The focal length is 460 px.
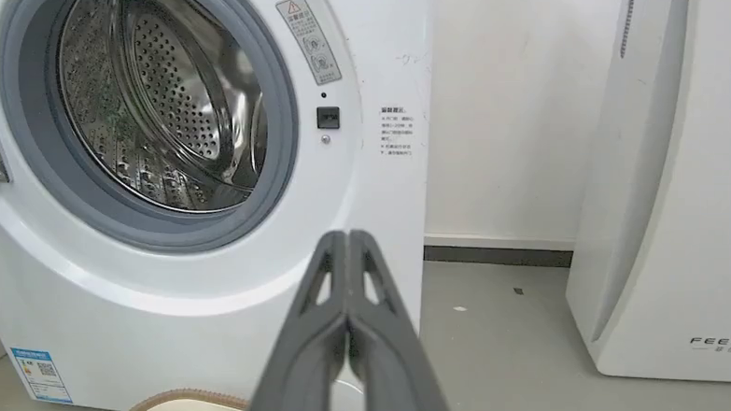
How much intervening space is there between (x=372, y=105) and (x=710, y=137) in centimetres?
41.3

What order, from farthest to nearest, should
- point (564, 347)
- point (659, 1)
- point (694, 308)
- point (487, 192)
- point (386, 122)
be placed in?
point (487, 192), point (564, 347), point (694, 308), point (659, 1), point (386, 122)

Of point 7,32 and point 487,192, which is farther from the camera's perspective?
point 487,192

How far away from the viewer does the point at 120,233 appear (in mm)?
541

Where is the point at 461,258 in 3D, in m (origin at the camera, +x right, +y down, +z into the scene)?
(0.219, 0.120, 1.057)

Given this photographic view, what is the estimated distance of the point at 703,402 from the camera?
707 millimetres

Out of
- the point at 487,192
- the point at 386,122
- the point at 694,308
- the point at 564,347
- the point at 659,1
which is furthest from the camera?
the point at 487,192

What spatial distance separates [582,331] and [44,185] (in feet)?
2.82

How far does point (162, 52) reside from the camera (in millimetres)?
824

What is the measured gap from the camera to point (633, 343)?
2.321 feet

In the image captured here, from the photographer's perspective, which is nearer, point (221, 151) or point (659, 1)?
point (659, 1)

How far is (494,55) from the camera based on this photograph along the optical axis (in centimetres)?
86.8

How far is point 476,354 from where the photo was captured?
0.82 meters

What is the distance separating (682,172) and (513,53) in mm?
396

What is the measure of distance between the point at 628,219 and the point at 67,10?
0.75m

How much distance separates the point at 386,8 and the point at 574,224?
0.77m

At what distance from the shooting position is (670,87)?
56.6 cm

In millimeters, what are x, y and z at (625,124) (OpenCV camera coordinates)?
(361, -112, 656)

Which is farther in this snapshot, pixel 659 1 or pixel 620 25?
pixel 620 25

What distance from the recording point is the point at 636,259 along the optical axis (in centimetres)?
65.0

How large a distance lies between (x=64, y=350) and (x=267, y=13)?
548 mm

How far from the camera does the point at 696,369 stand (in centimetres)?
71.6

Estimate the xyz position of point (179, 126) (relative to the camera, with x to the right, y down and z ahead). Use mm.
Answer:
(-363, -155, 884)
